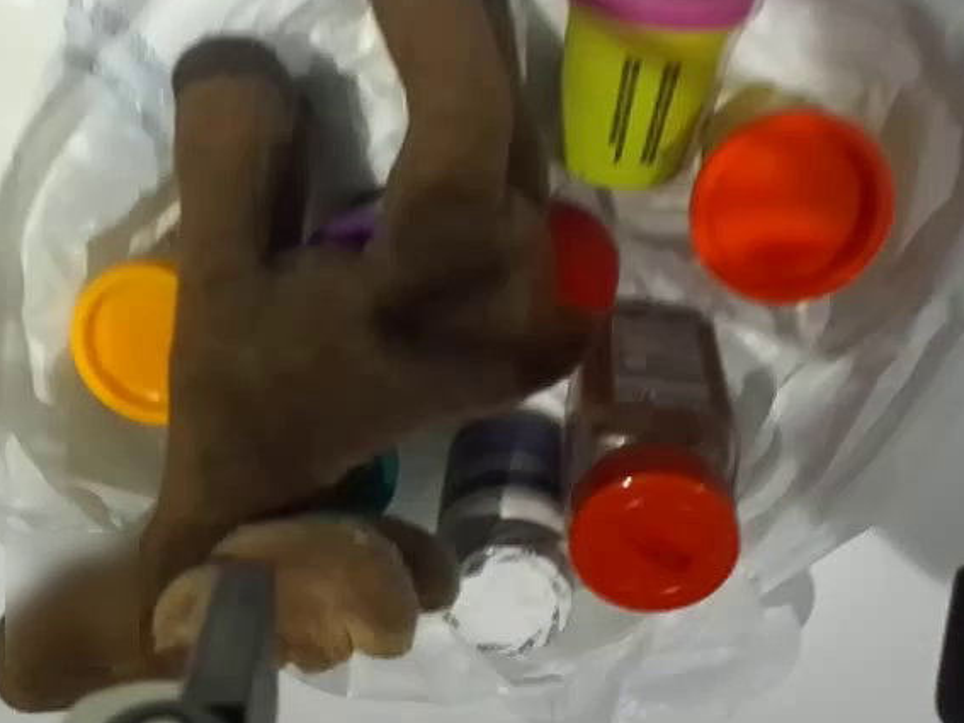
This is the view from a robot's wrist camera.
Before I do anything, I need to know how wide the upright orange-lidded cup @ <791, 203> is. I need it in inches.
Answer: Looks like 2.1 in.
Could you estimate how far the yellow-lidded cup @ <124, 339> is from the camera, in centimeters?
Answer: Looks like 37.8 cm.
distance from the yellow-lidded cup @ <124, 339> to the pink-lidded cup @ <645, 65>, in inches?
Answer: Just about 6.7 in.
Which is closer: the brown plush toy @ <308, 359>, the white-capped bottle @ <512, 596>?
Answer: The brown plush toy, by the look of it.
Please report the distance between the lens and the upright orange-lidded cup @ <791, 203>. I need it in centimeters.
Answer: I'd estimate 33.2 cm.
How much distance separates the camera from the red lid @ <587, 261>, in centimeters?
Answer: It's about 36.5 cm away.
